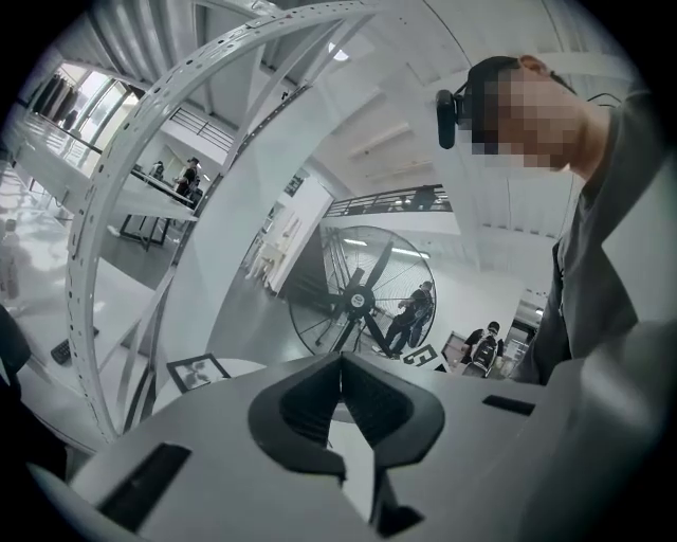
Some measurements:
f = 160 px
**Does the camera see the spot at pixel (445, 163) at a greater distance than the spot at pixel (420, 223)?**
no

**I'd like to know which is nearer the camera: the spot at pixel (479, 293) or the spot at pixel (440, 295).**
the spot at pixel (479, 293)

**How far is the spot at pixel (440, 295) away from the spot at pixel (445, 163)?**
about 8.3 ft

